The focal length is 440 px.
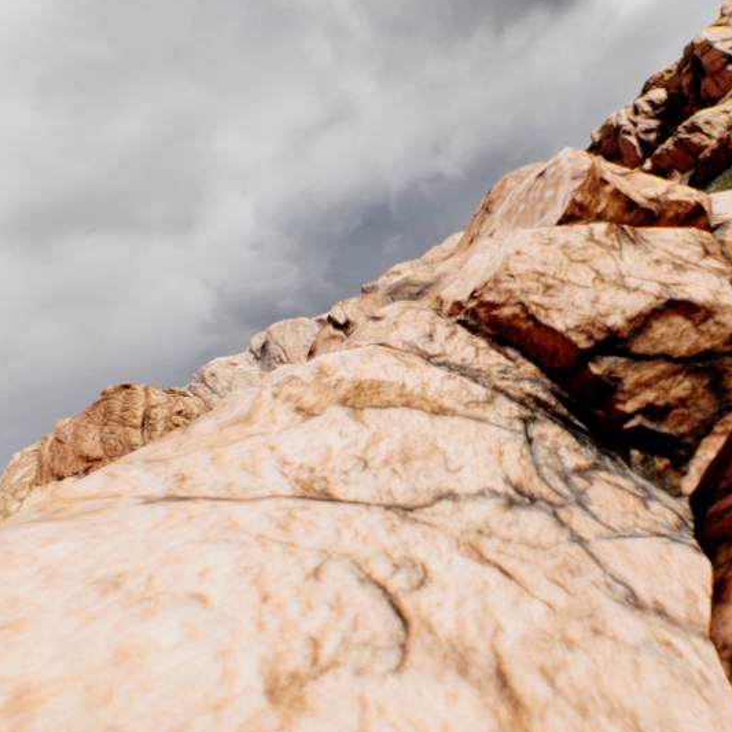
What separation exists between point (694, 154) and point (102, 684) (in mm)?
79369

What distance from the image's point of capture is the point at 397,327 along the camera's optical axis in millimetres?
14861

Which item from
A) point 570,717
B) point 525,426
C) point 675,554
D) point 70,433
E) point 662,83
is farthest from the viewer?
point 662,83

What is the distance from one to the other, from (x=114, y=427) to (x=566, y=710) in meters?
67.6

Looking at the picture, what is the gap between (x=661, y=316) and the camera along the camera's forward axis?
1156 centimetres

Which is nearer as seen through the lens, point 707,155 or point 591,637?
point 591,637

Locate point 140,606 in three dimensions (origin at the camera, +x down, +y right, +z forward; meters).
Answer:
(2.68, -2.49, 5.06)

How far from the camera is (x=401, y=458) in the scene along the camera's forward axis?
9.53 m

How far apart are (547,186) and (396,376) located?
11266 millimetres

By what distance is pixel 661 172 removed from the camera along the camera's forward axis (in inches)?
2493

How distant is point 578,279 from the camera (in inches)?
502

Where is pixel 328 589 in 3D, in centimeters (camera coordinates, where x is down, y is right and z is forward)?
(304, -49, 600)

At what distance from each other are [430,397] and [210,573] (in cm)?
696

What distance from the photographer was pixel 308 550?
660cm

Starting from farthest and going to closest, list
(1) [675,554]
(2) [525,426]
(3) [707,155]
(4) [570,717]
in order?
(3) [707,155]
(2) [525,426]
(1) [675,554]
(4) [570,717]

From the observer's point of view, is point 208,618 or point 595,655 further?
point 595,655

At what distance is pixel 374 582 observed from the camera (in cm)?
634

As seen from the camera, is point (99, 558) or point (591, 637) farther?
point (591, 637)

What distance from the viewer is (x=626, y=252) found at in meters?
13.2

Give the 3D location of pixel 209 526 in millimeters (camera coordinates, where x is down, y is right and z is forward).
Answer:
(2391, -2308, 6685)

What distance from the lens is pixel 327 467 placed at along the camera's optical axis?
29.3 ft

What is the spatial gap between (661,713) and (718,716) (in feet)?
3.03

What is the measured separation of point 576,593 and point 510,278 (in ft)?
30.0
